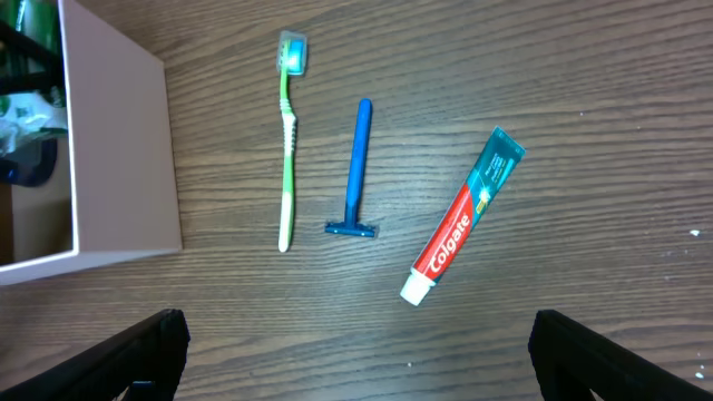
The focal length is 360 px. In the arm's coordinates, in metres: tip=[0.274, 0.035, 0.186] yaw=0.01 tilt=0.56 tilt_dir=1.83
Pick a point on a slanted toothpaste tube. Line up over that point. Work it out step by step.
Slanted toothpaste tube: pixel (462, 217)
Spot straight below the gripper: (392, 271)
Offset right in the picture ≈ 0.053 m
Offset up in the picture ≈ 0.041 m
Picture right, in the arm's axes = (cos(yaw), sin(yaw)) = (cos(0.01), sin(0.01)) = (1.000, 0.010)
Picture up, in the arm's axes = (-sin(yaw), cos(yaw)) = (-0.010, 1.000)
Move = offset right × picture right + offset up × picture up = 0.053 × (1.000, 0.010) + 0.041 × (-0.010, 1.000) = (0.053, 0.042) m
New position = tip + move = (0.274, 0.035) + (0.053, 0.042) = (0.327, 0.077) m
Distance to move = √(0.053² + 0.042²) = 0.068 m
Lined up to begin with (within 0.02 m)? 0.068 ≥ 0.02, so no
